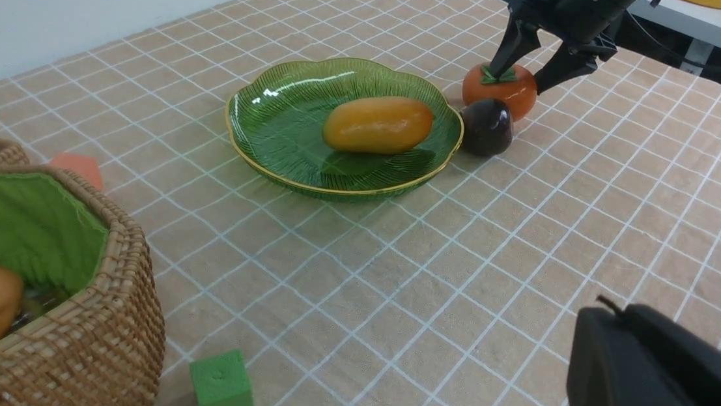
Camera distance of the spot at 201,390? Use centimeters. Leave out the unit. 39.1
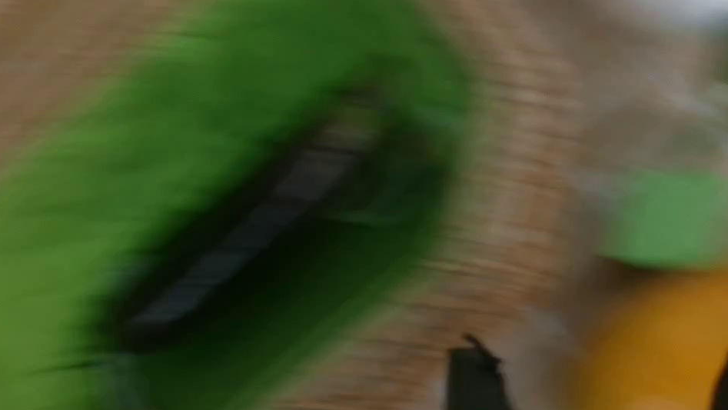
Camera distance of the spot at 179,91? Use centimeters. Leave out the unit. 26.6
